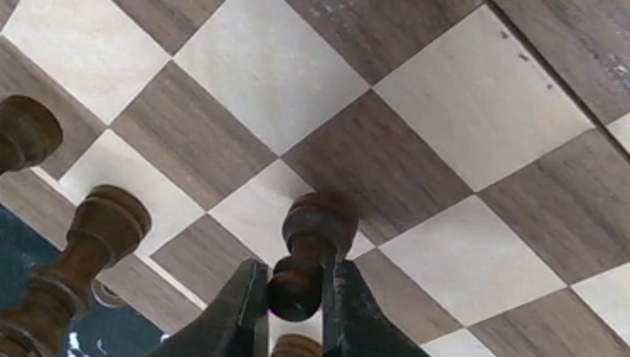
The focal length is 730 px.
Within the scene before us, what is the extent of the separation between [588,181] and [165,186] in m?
0.096

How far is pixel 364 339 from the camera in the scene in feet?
0.316

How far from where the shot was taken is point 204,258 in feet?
0.623

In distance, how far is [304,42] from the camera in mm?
138

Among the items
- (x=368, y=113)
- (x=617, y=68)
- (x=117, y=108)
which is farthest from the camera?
(x=117, y=108)

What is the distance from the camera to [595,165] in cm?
13.3

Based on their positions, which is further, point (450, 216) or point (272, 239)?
point (272, 239)

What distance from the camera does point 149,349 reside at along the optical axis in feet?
0.908

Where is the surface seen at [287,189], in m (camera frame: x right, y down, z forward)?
(-0.006, 0.002, 0.164)

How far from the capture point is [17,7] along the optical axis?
0.512 ft

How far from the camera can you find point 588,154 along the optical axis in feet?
0.434

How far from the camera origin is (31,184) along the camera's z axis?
0.194 metres

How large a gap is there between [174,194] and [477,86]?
81 mm

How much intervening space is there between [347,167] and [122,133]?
0.179 ft

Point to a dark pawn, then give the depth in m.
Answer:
(307, 258), 0.148 m

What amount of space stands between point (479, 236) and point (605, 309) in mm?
32

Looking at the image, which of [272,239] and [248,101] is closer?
[248,101]

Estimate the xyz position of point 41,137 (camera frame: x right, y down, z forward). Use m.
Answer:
(-0.063, -0.010, 0.171)
